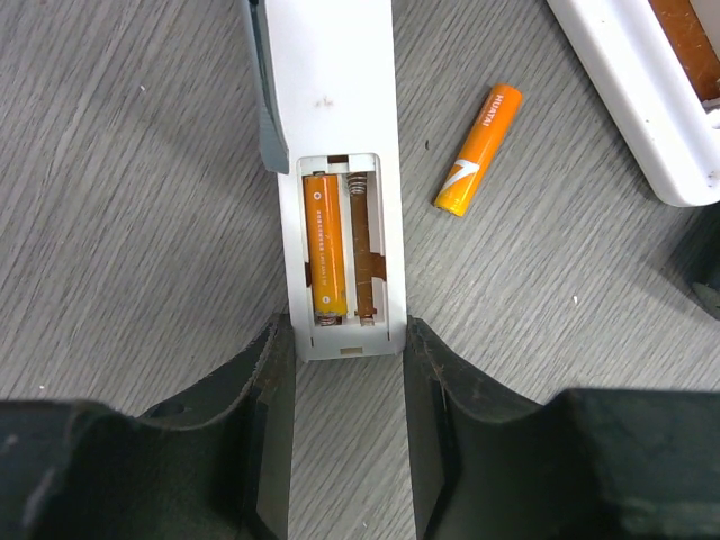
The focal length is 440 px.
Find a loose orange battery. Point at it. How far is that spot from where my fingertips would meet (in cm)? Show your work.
Where the fingertips would meet: pixel (351, 326), depth: about 14.9 cm
Loose orange battery: pixel (478, 152), depth: about 13.8 cm
Ahead = object depth - fingertip depth = 13.8 - 14.9 = -1.1 cm
Right of the fingertips: about 4.0 cm
Down from the fingertips: about -5.6 cm
Distance = sqrt(ahead^2 + right^2 + down^2) = sqrt((-1.1)^2 + 4.0^2 + (-5.6)^2) = 7.0 cm
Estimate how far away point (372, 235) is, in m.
0.134
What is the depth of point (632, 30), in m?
0.126
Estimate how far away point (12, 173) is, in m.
0.138
